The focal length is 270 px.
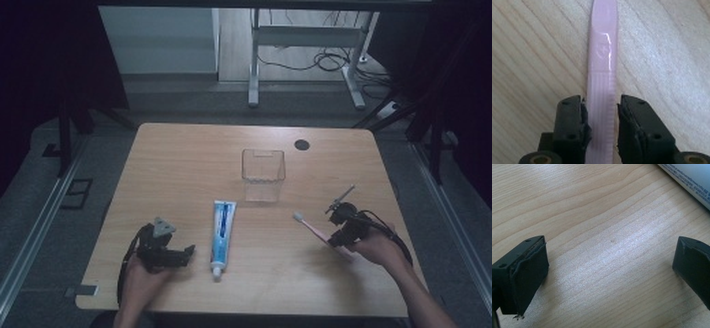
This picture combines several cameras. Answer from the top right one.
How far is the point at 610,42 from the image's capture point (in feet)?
0.39

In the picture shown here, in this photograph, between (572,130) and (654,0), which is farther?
(654,0)

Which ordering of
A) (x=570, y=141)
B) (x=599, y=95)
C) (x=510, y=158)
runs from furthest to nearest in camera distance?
(x=510, y=158), (x=599, y=95), (x=570, y=141)

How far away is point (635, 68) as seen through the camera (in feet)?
0.42

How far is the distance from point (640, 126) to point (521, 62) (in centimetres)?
7.1

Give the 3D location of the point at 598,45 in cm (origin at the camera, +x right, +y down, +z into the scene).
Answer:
(-0.1, -1.6, 11.7)

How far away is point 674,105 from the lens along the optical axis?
5.01 inches

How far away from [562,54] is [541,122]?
3.3cm

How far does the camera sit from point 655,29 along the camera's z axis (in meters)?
0.13

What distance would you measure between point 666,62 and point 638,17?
2.4cm

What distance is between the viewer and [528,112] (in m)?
0.12

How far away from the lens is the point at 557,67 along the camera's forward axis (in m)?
0.12

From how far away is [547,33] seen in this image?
4.92 inches

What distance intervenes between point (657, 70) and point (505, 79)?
72mm

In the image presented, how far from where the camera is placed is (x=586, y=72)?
0.411ft

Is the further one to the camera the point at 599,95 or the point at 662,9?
the point at 662,9

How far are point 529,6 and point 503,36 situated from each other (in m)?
0.02

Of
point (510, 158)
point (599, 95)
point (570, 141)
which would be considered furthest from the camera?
point (510, 158)

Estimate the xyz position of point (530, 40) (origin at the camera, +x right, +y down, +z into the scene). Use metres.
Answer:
(-0.033, -0.020, 0.125)

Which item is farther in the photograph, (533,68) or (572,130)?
(533,68)

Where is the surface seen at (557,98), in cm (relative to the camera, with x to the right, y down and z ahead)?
(-2.1, 0.8, 12.5)

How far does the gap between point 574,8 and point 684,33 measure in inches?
2.05

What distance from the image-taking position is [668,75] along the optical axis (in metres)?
0.13
